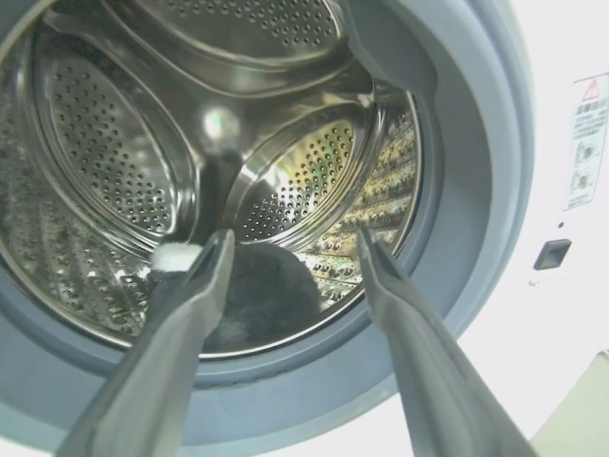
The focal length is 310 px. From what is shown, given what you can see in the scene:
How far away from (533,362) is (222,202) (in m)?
0.459

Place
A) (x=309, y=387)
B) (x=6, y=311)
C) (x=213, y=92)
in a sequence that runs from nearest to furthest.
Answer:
(x=6, y=311) → (x=309, y=387) → (x=213, y=92)

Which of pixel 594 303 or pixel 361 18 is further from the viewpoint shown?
pixel 594 303

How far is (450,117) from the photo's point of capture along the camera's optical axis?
0.167m

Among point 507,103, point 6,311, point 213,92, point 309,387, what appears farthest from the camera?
point 213,92

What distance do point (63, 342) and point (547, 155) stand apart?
0.341 meters

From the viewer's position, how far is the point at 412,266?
0.812 ft

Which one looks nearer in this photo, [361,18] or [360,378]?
[361,18]

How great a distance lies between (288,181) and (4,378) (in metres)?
0.452

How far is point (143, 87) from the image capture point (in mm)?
423

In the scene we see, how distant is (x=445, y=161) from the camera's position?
190 mm

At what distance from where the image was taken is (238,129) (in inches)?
19.23

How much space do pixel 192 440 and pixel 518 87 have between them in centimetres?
29.7

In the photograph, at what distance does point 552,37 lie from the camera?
0.131 meters

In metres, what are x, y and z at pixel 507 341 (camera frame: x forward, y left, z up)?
(0.245, -0.160, -0.090)

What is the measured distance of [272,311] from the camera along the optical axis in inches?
13.60

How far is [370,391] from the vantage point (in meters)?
0.234

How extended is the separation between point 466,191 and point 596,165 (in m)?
0.078

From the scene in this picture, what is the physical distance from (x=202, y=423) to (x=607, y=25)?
344 millimetres

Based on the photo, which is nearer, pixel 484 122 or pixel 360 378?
pixel 484 122

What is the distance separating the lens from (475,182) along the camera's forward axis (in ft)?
0.566

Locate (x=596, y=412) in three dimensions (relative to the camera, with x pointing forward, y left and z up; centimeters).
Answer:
(60.6, -59.0, -37.4)

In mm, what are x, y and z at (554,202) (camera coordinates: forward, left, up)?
(183, -149, 16)
